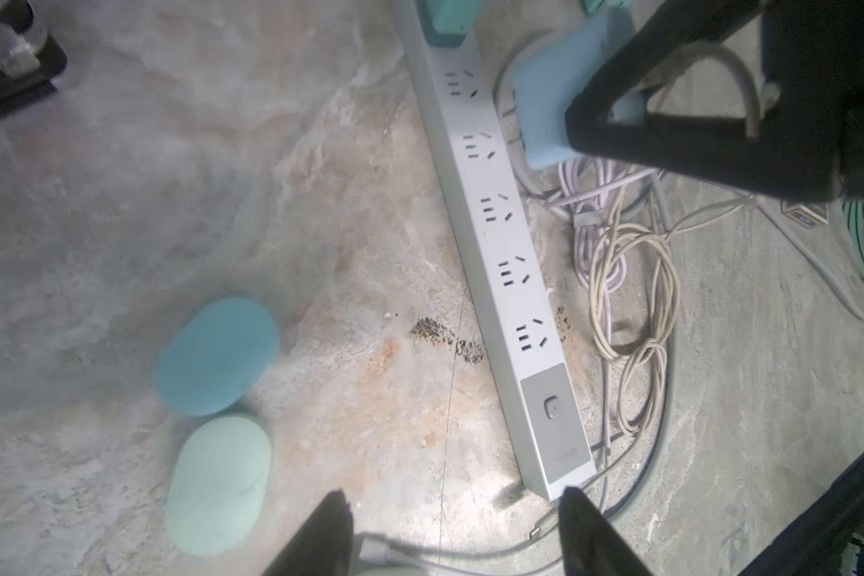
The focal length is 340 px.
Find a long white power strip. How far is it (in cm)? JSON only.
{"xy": [484, 207], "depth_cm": 23.0}
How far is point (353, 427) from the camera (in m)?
0.211
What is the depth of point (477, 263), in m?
0.232
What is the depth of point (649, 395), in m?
0.303
